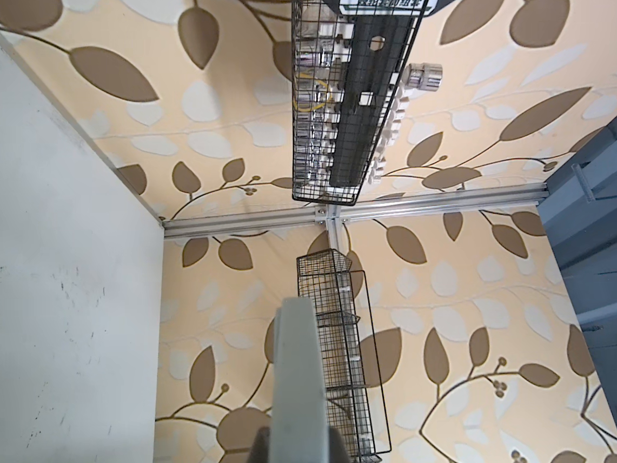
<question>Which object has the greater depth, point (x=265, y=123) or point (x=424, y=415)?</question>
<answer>Point (x=424, y=415)</answer>
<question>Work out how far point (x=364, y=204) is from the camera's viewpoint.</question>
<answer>About 90.1 cm</answer>
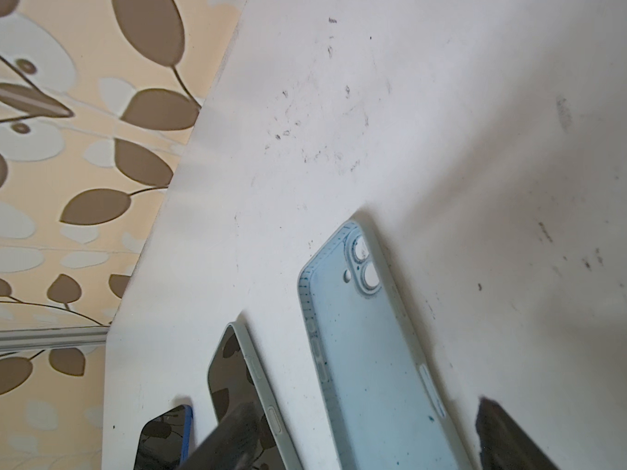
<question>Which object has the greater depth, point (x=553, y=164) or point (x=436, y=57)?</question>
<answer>Point (x=436, y=57)</answer>
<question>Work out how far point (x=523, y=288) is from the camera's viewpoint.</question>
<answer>About 11.4 cm</answer>
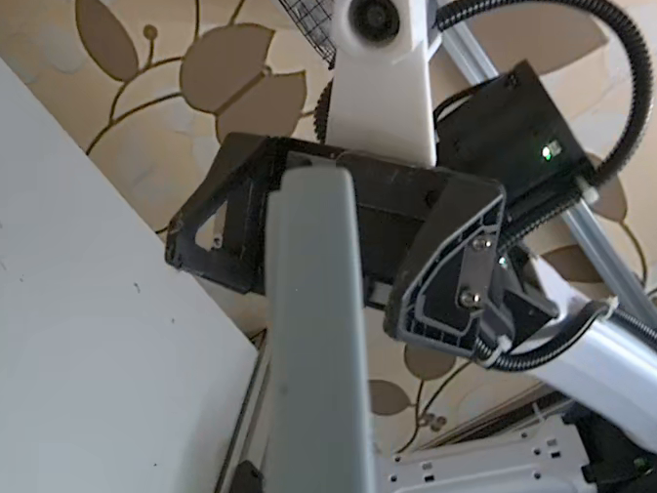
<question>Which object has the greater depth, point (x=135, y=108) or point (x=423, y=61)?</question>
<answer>Point (x=135, y=108)</answer>
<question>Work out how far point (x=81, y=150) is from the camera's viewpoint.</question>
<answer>About 80.7 cm</answer>
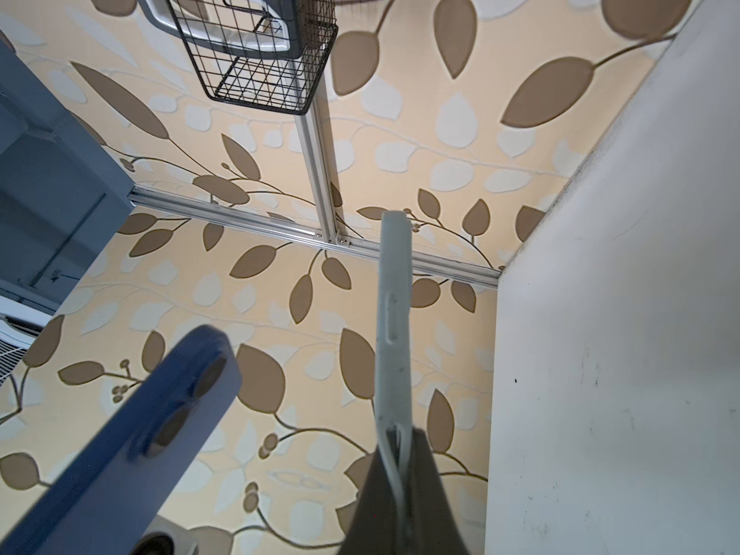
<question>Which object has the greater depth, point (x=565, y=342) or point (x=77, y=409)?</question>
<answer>Point (x=77, y=409)</answer>
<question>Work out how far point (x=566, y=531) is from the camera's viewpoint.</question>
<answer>About 29.7 cm</answer>
